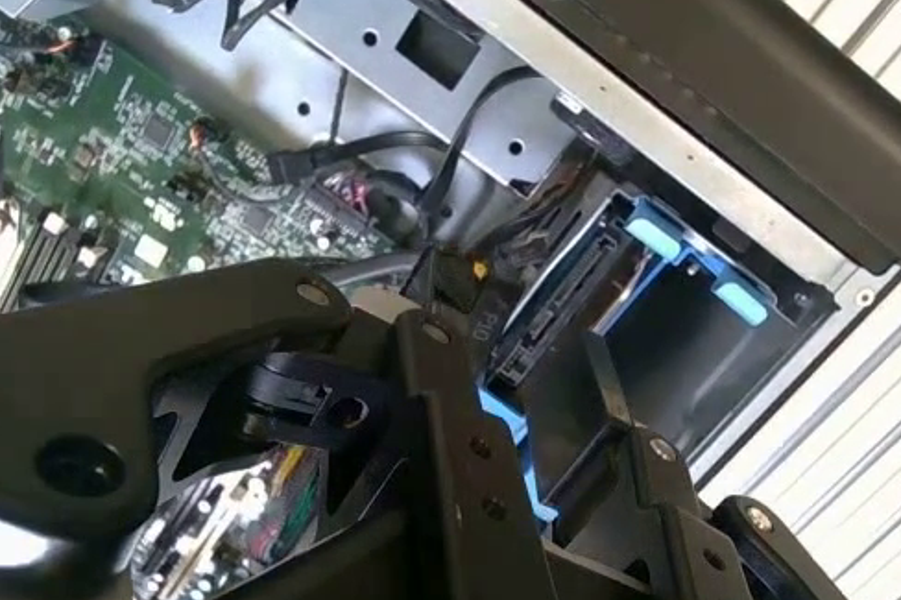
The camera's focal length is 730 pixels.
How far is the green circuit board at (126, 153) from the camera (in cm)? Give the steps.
Real span ≈ 8.5 cm
Endpoints: (78, 229), (171, 83)
Apparent span = √((171 − 78)² + (229 − 83)²) = 173 px
Distance from the camera = focal length × real span ÷ apparent span = 730 × 8.5 ÷ 173 = 35.9 cm
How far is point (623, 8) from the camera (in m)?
0.173
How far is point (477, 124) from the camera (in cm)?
25.2
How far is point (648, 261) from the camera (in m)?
0.216
